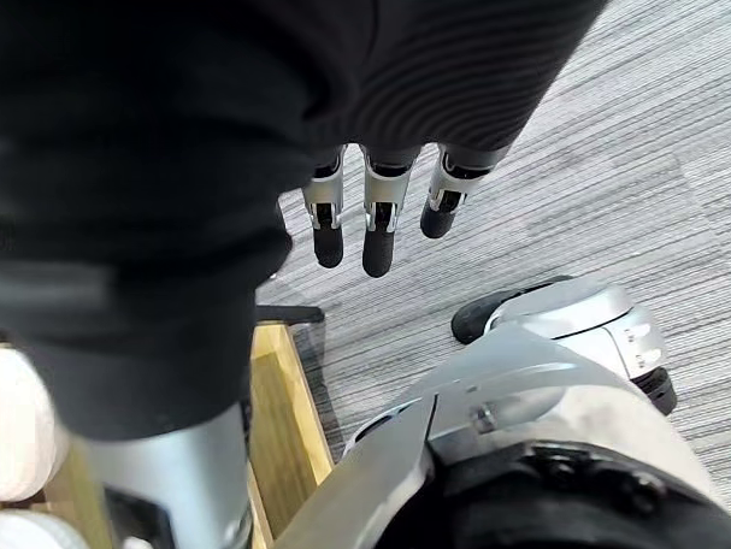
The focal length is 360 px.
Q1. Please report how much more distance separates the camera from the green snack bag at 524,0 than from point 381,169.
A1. No green snack bag visible.

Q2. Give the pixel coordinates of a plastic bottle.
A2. Not in this picture.

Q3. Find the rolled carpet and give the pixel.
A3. Not in the image.

